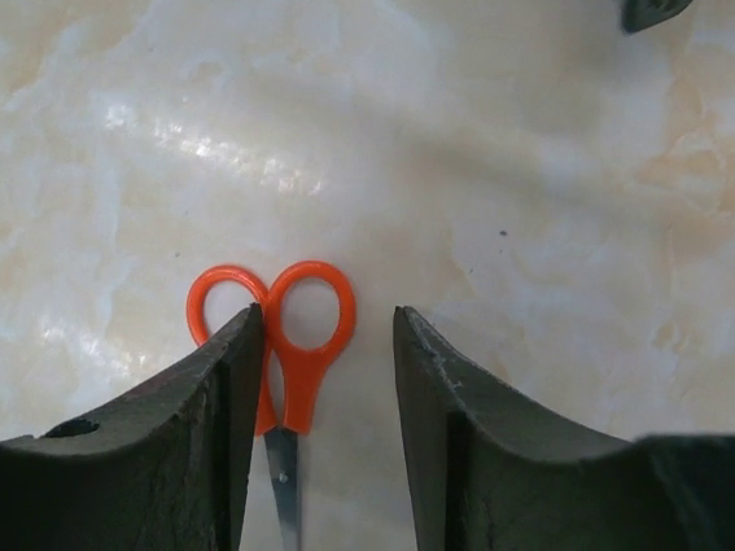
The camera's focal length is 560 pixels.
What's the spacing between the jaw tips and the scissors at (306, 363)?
14 mm
